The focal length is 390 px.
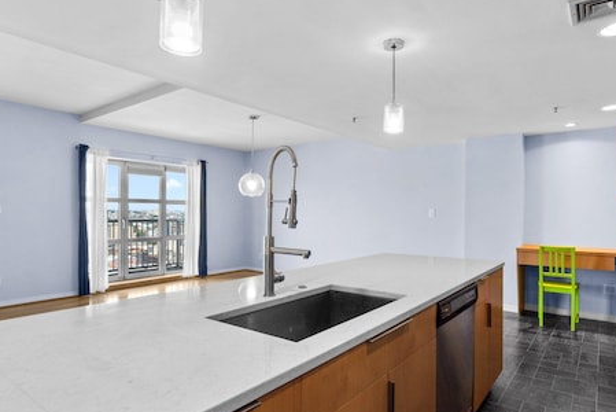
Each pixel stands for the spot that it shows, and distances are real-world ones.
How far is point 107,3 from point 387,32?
1416mm

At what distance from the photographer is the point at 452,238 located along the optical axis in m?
5.41

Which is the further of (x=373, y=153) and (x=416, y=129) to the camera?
(x=373, y=153)

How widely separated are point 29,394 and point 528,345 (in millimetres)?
3871

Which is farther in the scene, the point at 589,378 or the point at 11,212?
the point at 11,212

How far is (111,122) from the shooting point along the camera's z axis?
566 cm

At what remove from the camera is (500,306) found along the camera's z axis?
2605mm

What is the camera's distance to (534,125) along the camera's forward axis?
421 cm

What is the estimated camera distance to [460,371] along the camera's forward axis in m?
1.91

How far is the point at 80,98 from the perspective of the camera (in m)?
4.76

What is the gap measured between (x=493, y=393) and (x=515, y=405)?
19 cm

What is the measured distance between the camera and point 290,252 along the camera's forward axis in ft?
5.88

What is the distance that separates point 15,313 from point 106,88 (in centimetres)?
281

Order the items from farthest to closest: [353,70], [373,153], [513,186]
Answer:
[373,153] → [513,186] → [353,70]

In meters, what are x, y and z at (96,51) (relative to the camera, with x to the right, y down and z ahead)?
(-1.27, -0.93, 2.46)

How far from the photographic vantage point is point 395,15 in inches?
78.4

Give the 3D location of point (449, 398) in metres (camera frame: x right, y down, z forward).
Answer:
(0.68, 0.93, 1.78)

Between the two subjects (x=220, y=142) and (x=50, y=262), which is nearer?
(x=50, y=262)

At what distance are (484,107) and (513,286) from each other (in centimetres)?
235

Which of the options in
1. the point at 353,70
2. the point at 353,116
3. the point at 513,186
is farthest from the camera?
the point at 513,186

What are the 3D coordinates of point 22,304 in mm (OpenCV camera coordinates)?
(-3596, 1256, 5067)

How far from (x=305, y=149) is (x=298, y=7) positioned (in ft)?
17.1

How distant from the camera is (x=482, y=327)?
2225mm
